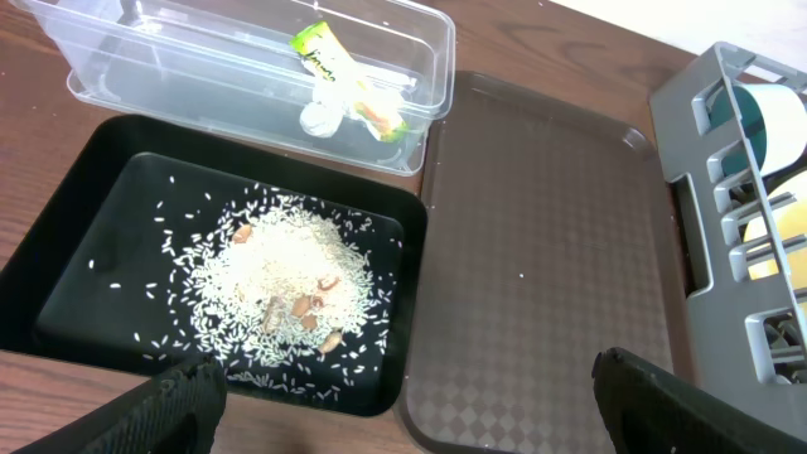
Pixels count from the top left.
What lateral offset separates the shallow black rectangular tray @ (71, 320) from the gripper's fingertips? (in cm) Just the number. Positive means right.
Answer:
-23.8
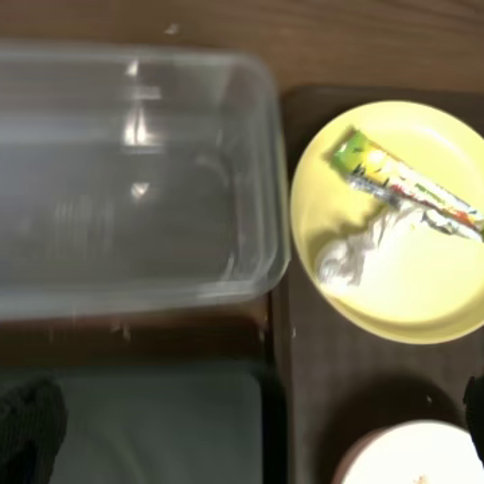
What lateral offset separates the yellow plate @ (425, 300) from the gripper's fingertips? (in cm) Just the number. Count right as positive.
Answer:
12.3
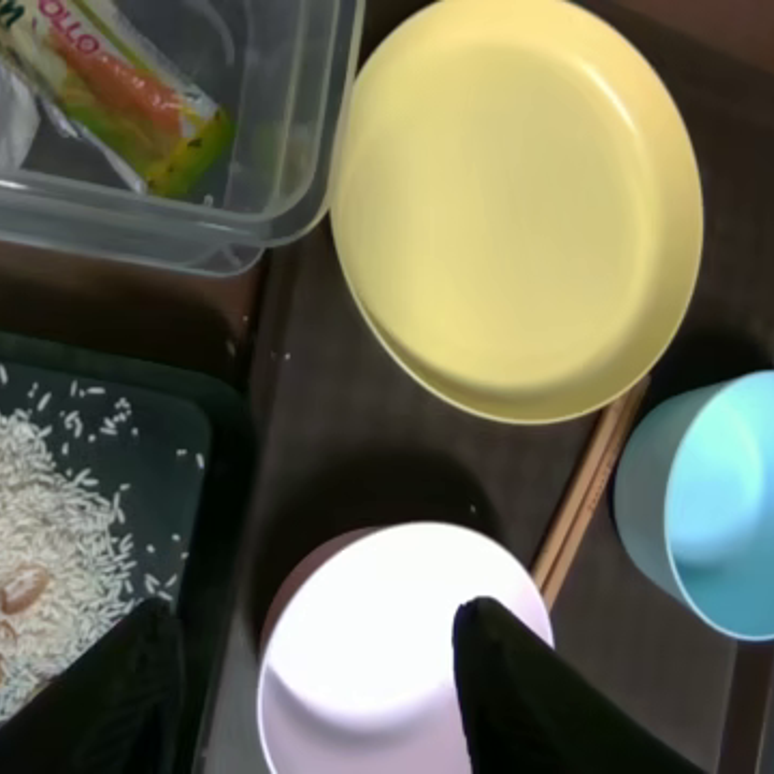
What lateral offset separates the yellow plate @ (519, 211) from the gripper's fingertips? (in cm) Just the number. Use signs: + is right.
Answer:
9.4
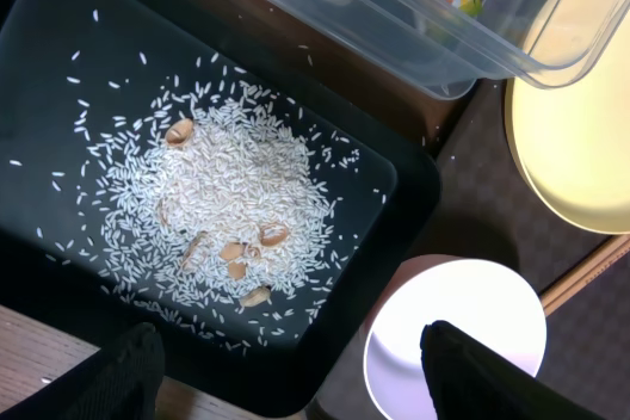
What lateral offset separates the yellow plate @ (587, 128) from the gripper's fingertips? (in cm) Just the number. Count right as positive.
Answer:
20.9
